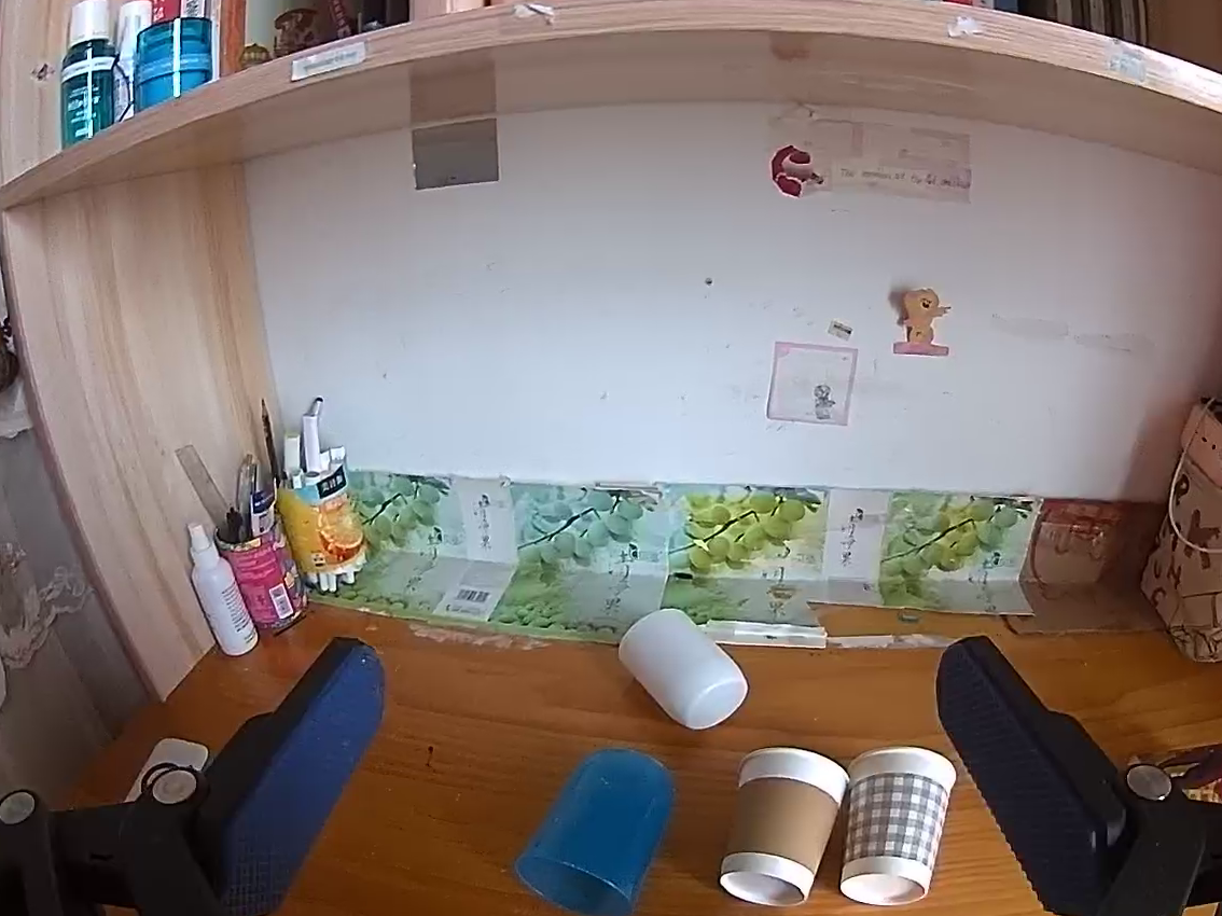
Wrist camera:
Input: How wide does the frosted tumbler located at (x=666, y=653) measure?
Output: 6.2 centimeters
Input: hey which is further back, the blue cup located at (x=588, y=857) or the frosted tumbler located at (x=666, y=653)
Output: The frosted tumbler
Input: Depth reading at the brown-sleeved cup located at (x=787, y=789)?
Output: 34.3 centimeters
